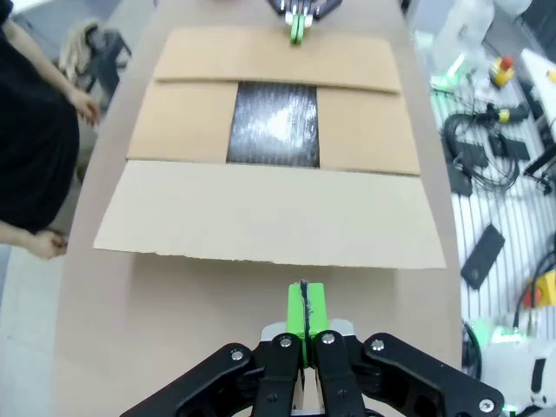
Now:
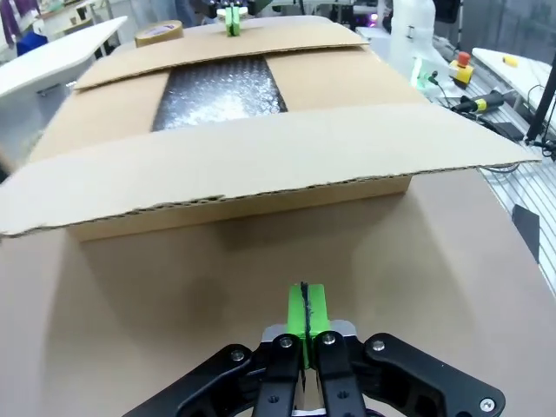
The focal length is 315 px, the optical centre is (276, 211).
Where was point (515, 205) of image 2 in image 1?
[490, 224]
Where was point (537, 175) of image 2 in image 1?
[524, 200]
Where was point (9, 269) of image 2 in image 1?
[91, 210]
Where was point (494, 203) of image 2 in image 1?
[452, 237]
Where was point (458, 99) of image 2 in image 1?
[485, 103]
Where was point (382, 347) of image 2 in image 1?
on the gripper
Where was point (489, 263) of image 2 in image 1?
[424, 281]
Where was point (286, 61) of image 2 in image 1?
[332, 97]
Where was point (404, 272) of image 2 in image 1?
[364, 270]
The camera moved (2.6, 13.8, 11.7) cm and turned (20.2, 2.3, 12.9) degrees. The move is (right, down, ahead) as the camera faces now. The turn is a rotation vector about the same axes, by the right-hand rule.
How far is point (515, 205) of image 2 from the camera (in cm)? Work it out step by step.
In image 1: (490, 224)
Lens distortion: too large to triangulate
Depth by eye ≈ 46.5 cm
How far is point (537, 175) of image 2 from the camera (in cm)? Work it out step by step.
In image 1: (524, 200)
Lens distortion: too large to triangulate
Depth by eye ≈ 53.4 cm
